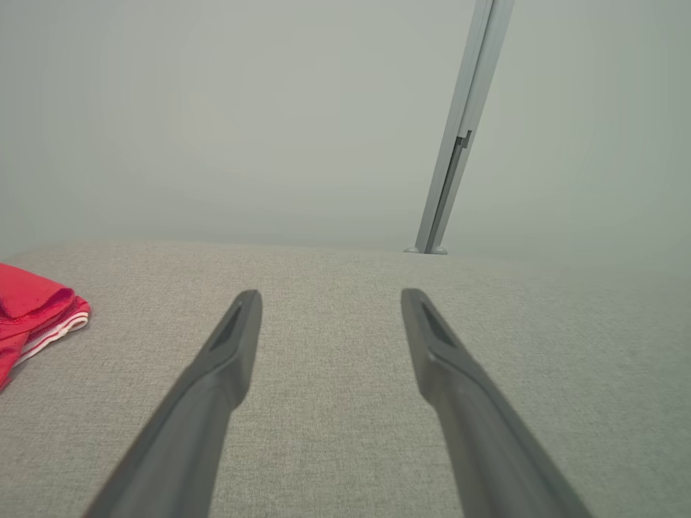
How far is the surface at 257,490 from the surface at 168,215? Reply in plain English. Just about 64.2 cm.
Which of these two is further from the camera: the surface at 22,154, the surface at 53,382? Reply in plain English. The surface at 22,154, it's more distant.
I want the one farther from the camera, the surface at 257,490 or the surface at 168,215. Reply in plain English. My answer is the surface at 168,215.
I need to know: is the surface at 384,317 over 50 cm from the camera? No
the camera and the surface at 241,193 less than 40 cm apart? No
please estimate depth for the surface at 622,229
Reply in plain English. Roughly 87.0 cm from the viewpoint.
